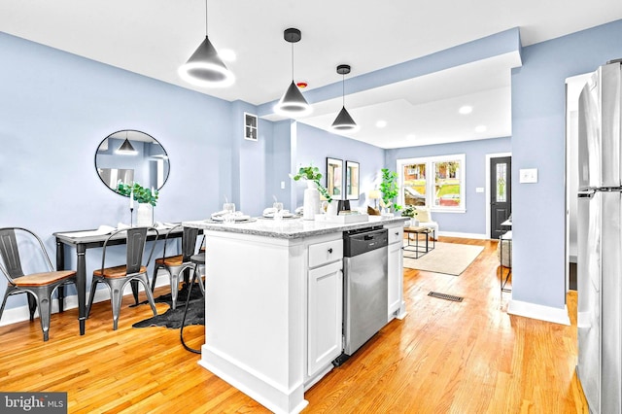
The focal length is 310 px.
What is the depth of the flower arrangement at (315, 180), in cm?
229.1
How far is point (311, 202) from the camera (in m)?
2.490
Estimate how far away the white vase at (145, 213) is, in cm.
348.2
